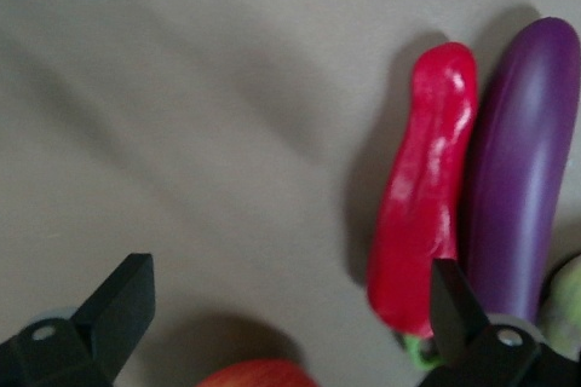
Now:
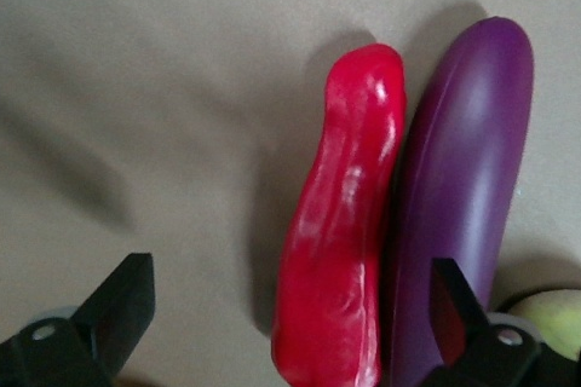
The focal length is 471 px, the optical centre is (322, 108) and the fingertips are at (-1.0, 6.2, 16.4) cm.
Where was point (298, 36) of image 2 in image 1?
[386, 38]
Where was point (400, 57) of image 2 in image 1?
[471, 53]
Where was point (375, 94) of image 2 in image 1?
[453, 83]
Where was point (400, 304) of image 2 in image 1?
[474, 252]
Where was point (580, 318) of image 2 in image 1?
out of view
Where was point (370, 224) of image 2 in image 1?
[451, 184]
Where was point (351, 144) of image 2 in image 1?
[435, 123]
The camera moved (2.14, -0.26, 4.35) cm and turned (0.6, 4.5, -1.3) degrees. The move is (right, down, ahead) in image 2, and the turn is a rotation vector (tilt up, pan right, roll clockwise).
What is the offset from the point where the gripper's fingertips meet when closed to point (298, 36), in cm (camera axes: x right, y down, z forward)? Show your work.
Match in image 1: (386, 38)
Lens distortion: small
Corrected for the turn = (386, 38) rotated by (-0.6, -4.5, 1.3) degrees = (350, 45)
Parallax in x = 350 - 298 = 52 px
Pixels from centre = 350 - 322 = 28 px
Depth = (focal length * move right - pixels from centre * move ahead) / parallax = (471 * 2.14 - 28 * 4.35) / 52 = (1007.94 - 121.8) / 52 = 886.14 / 52 = 17.0 cm
Right of the camera = (x - centre x) * depth / focal length = (298 - 322) * 17.0 / 471 = -0.9 cm
Down from the camera = (y - centre y) * depth / focal length = (36 - 108) * 17.0 / 471 = -2.6 cm
From the fingertips = (right, down, depth) - fingertips = (-0.9, -2.6, 17.0) - (-1.0, 6.2, 16.4) = (0.1, -8.8, 0.6) cm
Between the fingers? no
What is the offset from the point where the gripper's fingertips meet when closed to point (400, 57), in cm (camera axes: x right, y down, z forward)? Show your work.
Match in image 1: (471, 53)
Lens distortion: small
Corrected for the turn = (471, 53) rotated by (-0.6, -4.5, 1.3) degrees = (432, 62)
Parallax in x = 432 - 400 = 32 px
Pixels from centre = 432 - 322 = 110 px
Depth = (focal length * move right - pixels from centre * move ahead) / parallax = (471 * 2.14 - 110 * 4.35) / 32 = (1007.94 - 478.5) / 32 = 529.44 / 32 = 16.5 cm
Right of the camera = (x - centre x) * depth / focal length = (400 - 322) * 16.5 / 471 = 2.7 cm
Down from the camera = (y - centre y) * depth / focal length = (57 - 108) * 16.5 / 471 = -1.8 cm
From the fingertips = (right, down, depth) - fingertips = (2.7, -1.8, 16.5) - (-1.0, 6.2, 16.4) = (3.7, -8.0, 0.1) cm
Between the fingers? no
